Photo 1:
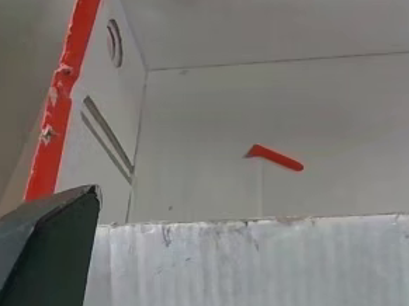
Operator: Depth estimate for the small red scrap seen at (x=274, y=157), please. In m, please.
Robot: 0.273
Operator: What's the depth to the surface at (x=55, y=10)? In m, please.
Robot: 0.376
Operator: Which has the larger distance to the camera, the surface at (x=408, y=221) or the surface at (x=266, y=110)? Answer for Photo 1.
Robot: surface at (x=266, y=110)
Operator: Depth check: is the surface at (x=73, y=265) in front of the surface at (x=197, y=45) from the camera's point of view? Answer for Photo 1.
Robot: Yes
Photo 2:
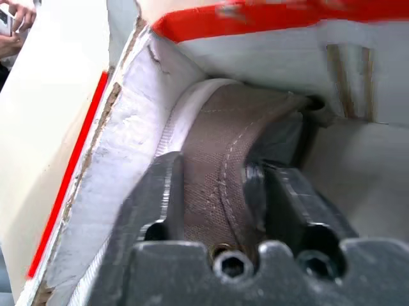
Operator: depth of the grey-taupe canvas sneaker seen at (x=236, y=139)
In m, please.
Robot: 0.091
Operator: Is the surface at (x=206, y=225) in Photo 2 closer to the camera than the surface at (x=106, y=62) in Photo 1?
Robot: Yes
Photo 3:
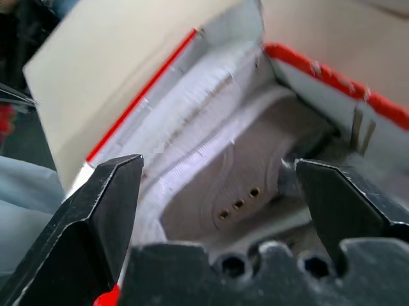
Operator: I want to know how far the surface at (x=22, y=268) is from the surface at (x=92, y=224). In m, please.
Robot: 0.015
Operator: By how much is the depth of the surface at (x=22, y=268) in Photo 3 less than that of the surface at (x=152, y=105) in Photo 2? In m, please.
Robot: 0.056
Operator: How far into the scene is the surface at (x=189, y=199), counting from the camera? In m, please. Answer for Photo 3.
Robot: 0.172
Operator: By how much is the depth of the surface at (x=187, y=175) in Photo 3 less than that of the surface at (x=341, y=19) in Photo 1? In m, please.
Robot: 0.113
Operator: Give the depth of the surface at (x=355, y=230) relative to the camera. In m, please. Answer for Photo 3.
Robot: 0.067
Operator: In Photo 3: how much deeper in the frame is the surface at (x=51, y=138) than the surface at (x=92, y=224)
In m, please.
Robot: 0.324
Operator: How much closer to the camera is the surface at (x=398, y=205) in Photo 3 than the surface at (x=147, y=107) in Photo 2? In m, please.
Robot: 0.043
